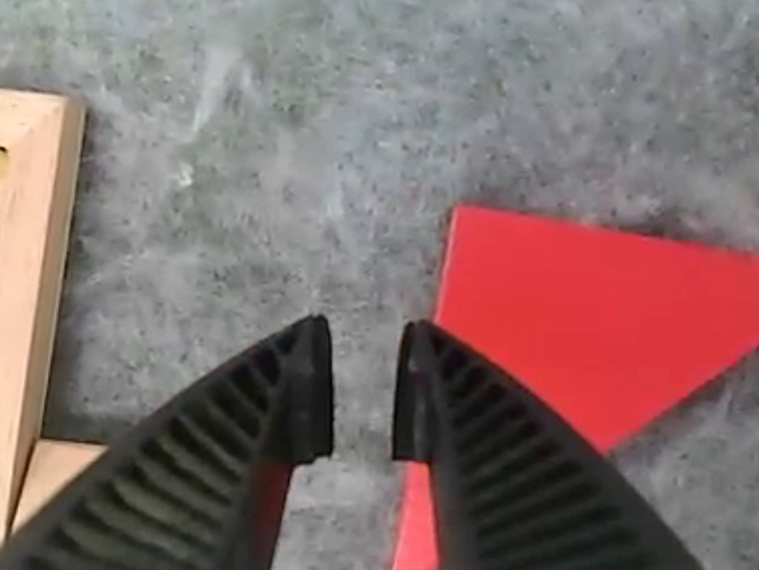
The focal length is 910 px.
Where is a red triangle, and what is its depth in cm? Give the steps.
Position in the image: (623, 305)
Opposite edges: (617, 442), (651, 237)
Size in pixels = sqrt((651 - 617)^2 + (442 - 237)^2) = 208 px
Real size: about 3.5 cm
Distance = focal length * real size / size in pixels = 910 * 3.5 / 208 = 15.3 cm
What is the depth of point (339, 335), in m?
0.166
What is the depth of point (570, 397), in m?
0.155
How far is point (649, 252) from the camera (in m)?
0.155
